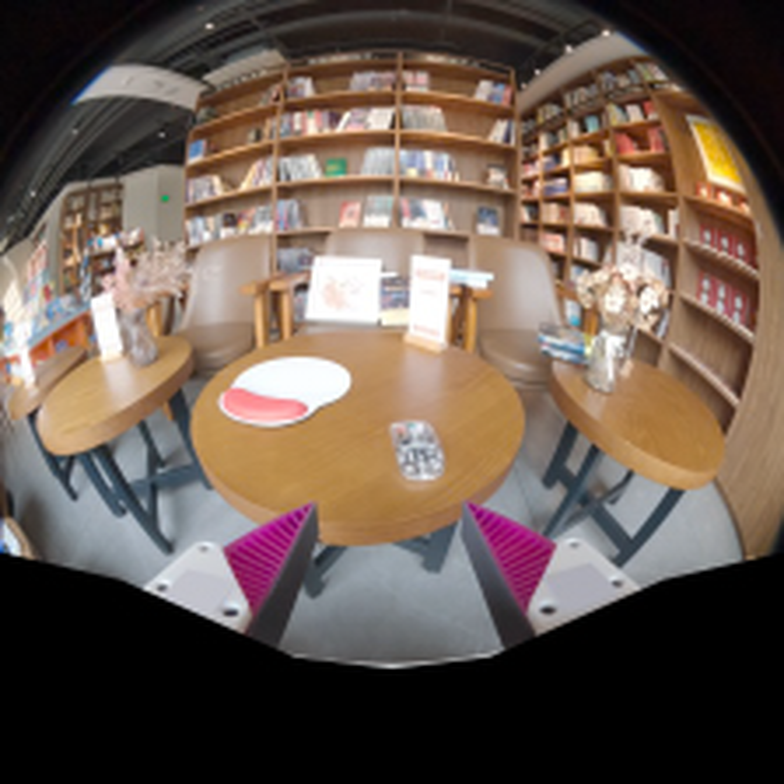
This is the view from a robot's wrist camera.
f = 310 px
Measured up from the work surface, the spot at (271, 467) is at 0 centimeters.
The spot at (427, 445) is 2 centimeters above the work surface.
